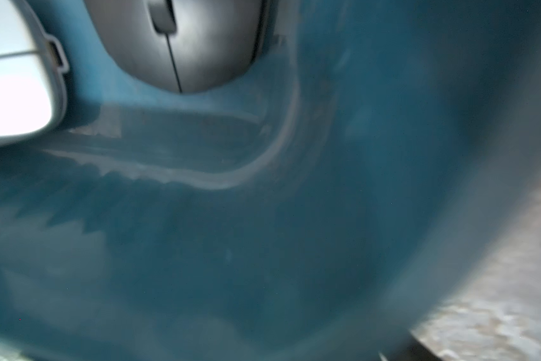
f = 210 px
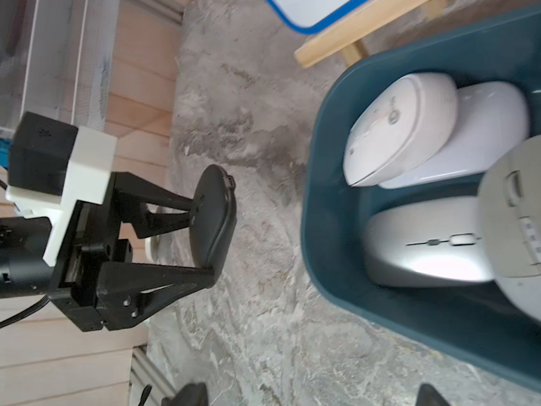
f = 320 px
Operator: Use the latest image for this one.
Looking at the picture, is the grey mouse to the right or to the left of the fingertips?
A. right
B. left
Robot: A
